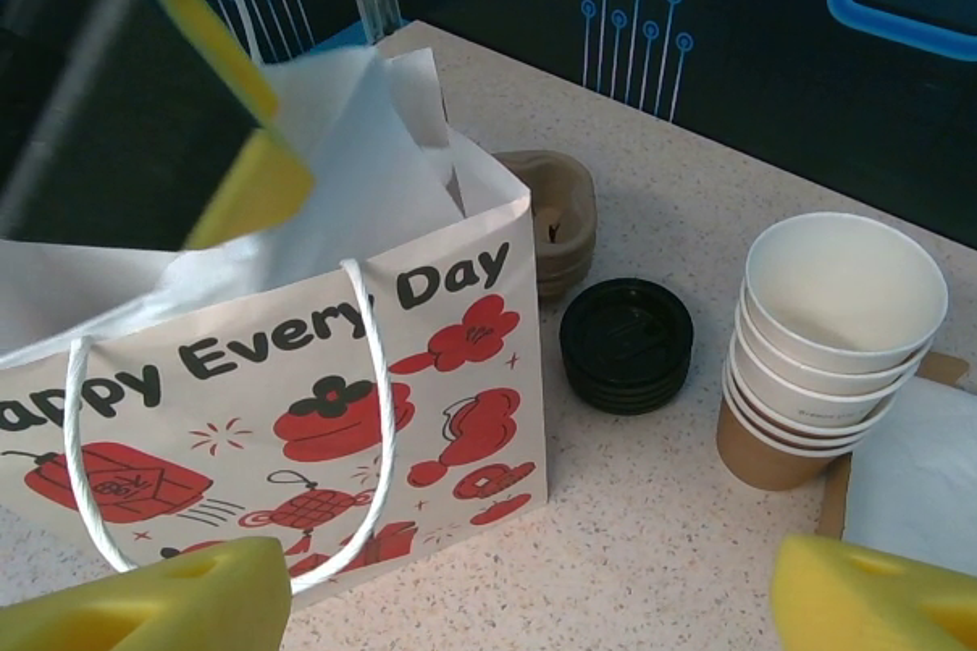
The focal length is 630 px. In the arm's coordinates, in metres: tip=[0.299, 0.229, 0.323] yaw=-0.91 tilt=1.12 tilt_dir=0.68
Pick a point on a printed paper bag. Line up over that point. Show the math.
Printed paper bag: pixel (228, 415)
Spot straight below the gripper: below the image
Error right in the image: about -0.111 m
Error up in the image: about 0.085 m
Image right, in the arm's axes = (cos(yaw), sin(yaw)) = (cos(-0.91), sin(-0.91)) = (0.614, -0.790)
Image up, in the arm's axes = (-sin(yaw), cos(yaw)) = (0.790, 0.614)
Move = error right * image right + error up * image up = -0.111 * (0.614, -0.790) + 0.085 * (0.790, 0.614) = (-0.001, 0.140) m
Goal = tip + move = (0.299, 0.229) + (-0.001, 0.140) = (0.298, 0.369) m
Distance to move = sqrt((-0.001)^2 + 0.140^2) = 0.140 m
Lined up already (within 0.02 m)? 0.140 >= 0.02, so no
